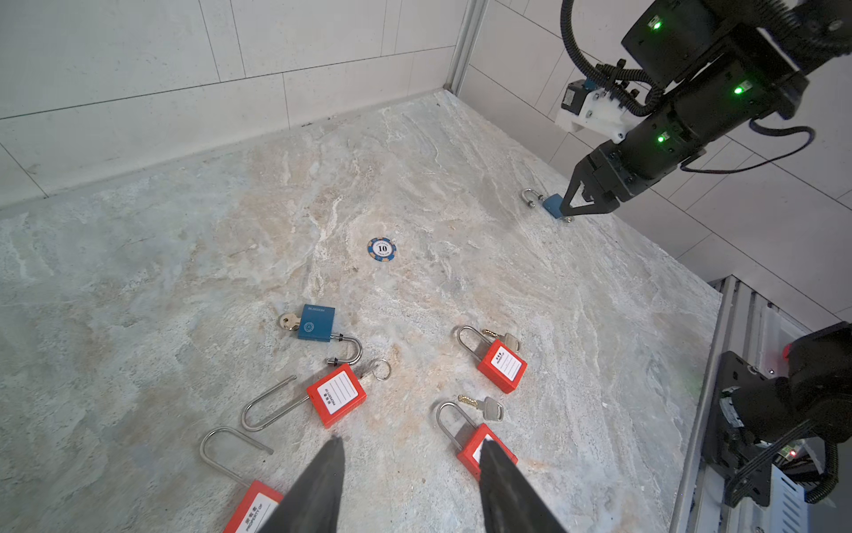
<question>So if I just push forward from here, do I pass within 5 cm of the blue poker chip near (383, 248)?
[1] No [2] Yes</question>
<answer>[1] No</answer>
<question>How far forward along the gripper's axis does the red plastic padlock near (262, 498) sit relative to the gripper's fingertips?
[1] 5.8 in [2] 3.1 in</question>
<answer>[2] 3.1 in</answer>
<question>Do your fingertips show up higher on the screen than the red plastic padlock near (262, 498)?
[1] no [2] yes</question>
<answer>[2] yes</answer>
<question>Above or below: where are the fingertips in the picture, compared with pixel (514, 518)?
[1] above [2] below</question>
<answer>[1] above</answer>
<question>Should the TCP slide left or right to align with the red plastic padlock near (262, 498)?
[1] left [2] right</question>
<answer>[1] left</answer>
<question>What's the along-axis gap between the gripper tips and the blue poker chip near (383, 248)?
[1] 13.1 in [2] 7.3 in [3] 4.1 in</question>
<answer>[1] 13.1 in</answer>
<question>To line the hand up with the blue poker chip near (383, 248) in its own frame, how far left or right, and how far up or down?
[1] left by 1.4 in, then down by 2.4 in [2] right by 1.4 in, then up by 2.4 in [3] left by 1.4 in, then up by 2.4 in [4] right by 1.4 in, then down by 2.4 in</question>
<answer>[1] left by 1.4 in, then down by 2.4 in</answer>
